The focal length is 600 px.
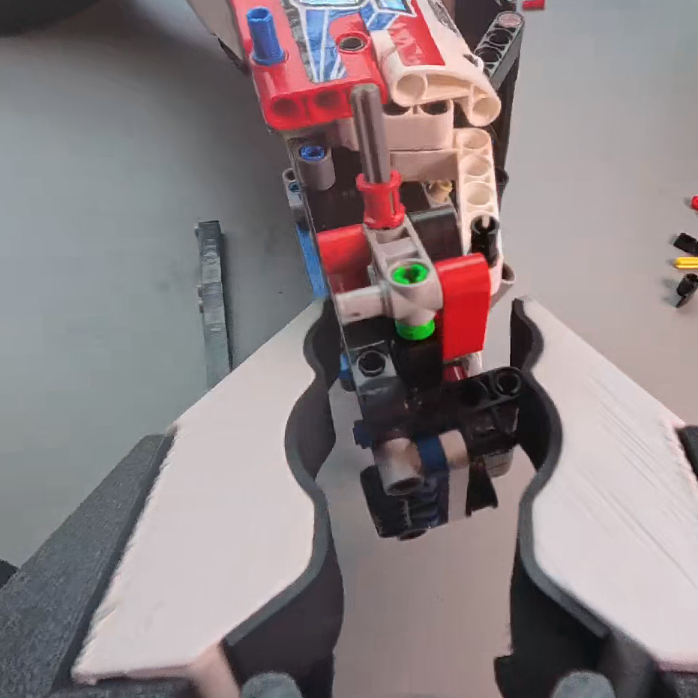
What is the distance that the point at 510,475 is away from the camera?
19.7 centimetres

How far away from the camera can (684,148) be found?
0.298 meters

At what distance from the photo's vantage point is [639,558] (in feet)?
0.223

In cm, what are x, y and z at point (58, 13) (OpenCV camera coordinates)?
(-15.3, -18.2, 35.8)

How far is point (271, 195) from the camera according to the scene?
0.915 ft

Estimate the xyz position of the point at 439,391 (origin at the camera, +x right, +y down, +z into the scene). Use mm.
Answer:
(19, 9, 120)

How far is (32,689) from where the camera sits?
6.4 centimetres

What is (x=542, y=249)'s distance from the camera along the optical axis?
0.845 feet

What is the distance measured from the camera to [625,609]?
0.063 m

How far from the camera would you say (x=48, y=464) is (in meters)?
0.205

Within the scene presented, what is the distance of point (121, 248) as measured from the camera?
0.260m

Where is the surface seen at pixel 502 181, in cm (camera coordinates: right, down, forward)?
(4.2, -4.5, 15.8)
